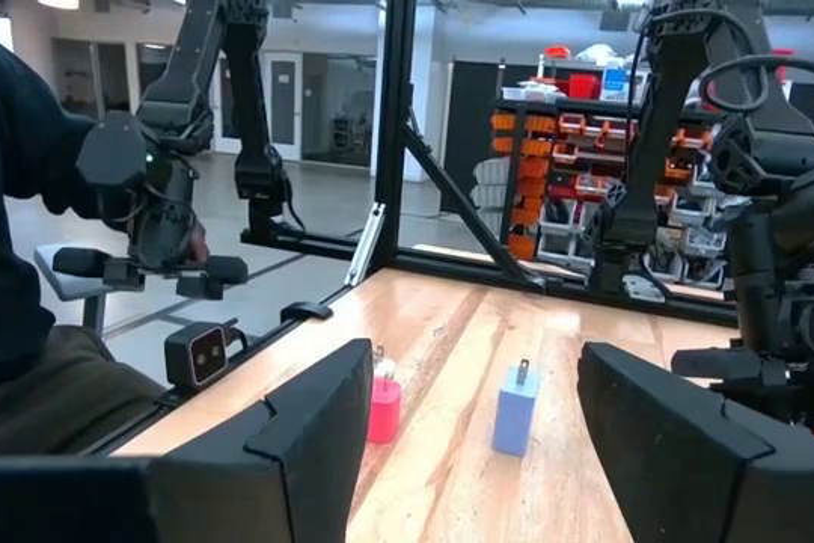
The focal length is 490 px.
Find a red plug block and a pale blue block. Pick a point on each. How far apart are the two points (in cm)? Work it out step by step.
Red plug block: pixel (385, 400), depth ≈ 38.4 cm
Pale blue block: pixel (519, 394), depth ≈ 37.3 cm
Gap across the image ≈ 10.4 cm
Depth gap = 38.4 − 37.3 = 1.1 cm
Straight-line distance = √(gap across the image² + depth gap²) = √(10.4² + 1.1²) = 10.5 cm
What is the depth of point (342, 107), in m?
4.640
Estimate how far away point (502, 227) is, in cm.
247.3
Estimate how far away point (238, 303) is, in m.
2.472
